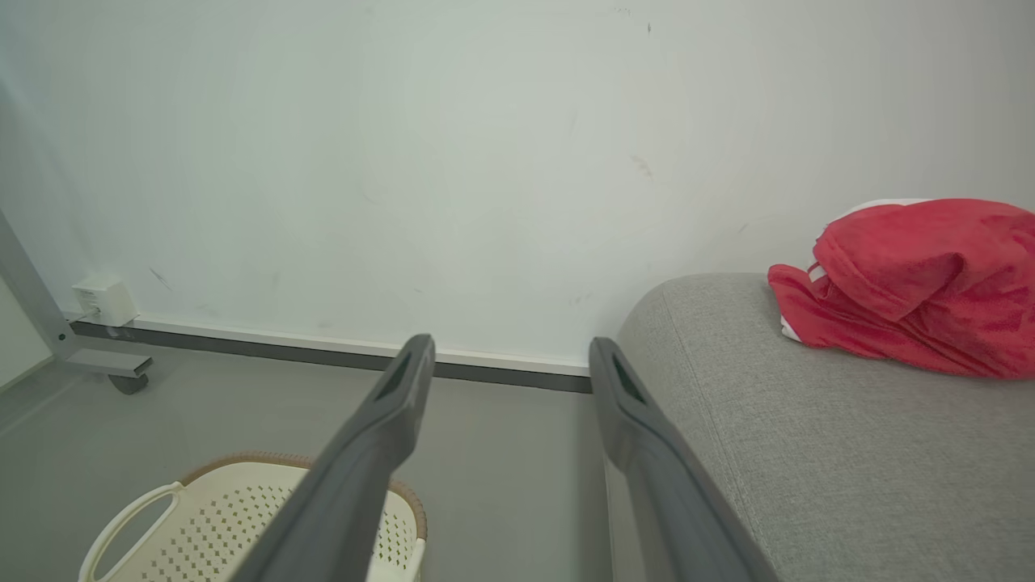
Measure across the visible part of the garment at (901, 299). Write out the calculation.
Physical size ≈ 11.7 cm
Edges: (901, 205), (901, 360)
Size in pixels = 360 - 205 = 155 px
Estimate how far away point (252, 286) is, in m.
0.748
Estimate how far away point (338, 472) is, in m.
0.068
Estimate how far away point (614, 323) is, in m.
0.694
